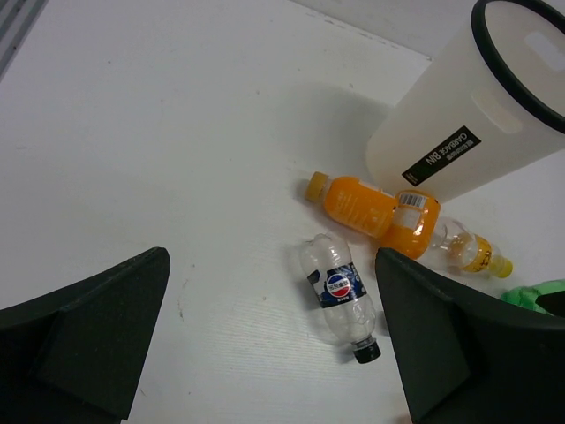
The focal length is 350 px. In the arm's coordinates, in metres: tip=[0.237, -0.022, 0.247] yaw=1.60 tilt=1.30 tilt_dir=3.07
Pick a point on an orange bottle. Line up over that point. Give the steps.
Orange bottle: at (409, 234)
Spot straight below the gripper: (204, 321)
Gap right in the image: about 0.245 m
Gap up in the image: about 0.109 m
Image right, in the arm's axes = (cos(yaw), sin(yaw)) = (cos(1.60), sin(1.60)) = (-0.029, 1.000)
Image up, in the arm's axes = (-sin(yaw), cos(yaw)) = (-1.000, -0.029)
Move = gap right * image right + gap up * image up = 0.245 * (-0.029, 1.000) + 0.109 * (-1.000, -0.029) = (-0.116, 0.242) m
New position = tip + move = (0.237, -0.022) + (-0.116, 0.242) = (0.121, 0.220) m
Length of the move = sqrt((-0.116)^2 + 0.242^2) = 0.268 m
Lined up before the move (within 0.02 m)? 0.268 >= 0.02, so no
